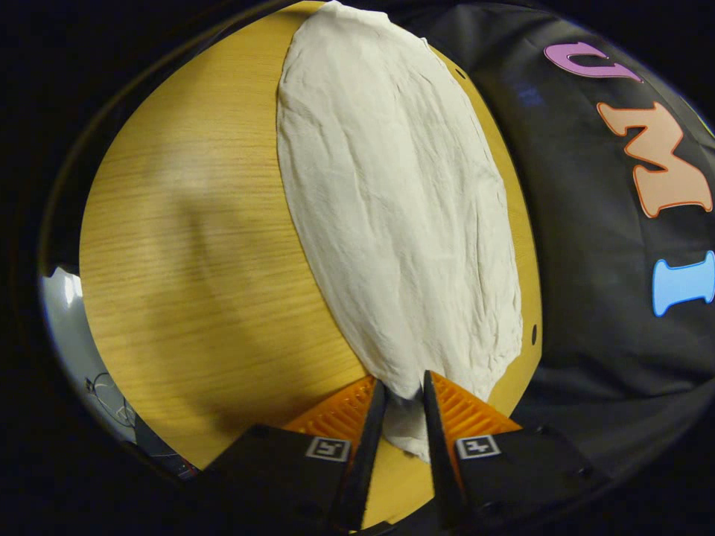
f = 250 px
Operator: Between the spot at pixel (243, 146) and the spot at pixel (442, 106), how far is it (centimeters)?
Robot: 20.3 cm.
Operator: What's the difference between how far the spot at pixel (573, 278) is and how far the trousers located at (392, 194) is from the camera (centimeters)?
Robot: 31.2 cm.
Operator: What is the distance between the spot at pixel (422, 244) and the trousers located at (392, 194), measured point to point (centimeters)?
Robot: 4.3 cm.
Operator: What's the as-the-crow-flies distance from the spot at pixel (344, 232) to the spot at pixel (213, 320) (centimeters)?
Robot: 7.8 cm.
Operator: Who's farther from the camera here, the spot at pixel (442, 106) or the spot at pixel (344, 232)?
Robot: The spot at pixel (442, 106).
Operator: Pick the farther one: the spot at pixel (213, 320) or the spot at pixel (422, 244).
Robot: The spot at pixel (422, 244).
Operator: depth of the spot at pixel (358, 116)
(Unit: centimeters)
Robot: 12.4 cm.
